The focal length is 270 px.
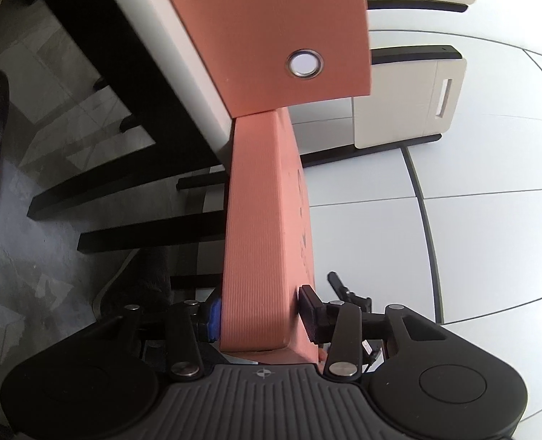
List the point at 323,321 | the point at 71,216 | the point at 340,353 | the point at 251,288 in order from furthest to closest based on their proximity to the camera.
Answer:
the point at 71,216 > the point at 251,288 > the point at 323,321 > the point at 340,353

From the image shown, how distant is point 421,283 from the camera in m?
0.598

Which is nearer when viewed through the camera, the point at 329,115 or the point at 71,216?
the point at 71,216

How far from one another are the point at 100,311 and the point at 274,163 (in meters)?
0.503

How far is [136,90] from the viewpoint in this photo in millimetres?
154

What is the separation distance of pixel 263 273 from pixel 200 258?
2.179 feet

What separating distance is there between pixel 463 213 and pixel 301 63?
72.6 centimetres

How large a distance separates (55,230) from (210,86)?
1.497 feet

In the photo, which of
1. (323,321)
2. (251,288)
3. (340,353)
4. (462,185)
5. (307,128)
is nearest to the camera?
(340,353)

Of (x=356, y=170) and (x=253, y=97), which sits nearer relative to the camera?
(x=253, y=97)

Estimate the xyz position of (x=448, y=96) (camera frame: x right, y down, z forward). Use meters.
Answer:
(0.492, -0.345, 0.565)

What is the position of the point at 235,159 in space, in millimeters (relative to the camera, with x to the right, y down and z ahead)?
(-25, -43, 186)

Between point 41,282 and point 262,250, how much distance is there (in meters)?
0.476

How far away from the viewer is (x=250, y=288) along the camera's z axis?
13.3 centimetres

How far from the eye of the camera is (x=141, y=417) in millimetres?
39

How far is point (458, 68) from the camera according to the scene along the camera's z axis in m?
0.476

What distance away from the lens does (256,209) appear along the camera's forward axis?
0.159 meters

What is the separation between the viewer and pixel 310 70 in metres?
0.170

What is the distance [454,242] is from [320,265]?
389 mm

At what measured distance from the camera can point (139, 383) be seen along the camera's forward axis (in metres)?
0.049

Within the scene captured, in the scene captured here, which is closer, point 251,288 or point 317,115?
point 251,288

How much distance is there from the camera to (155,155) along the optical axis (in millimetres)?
261

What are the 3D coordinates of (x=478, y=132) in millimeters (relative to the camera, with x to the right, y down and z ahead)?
(768, -326, 735)
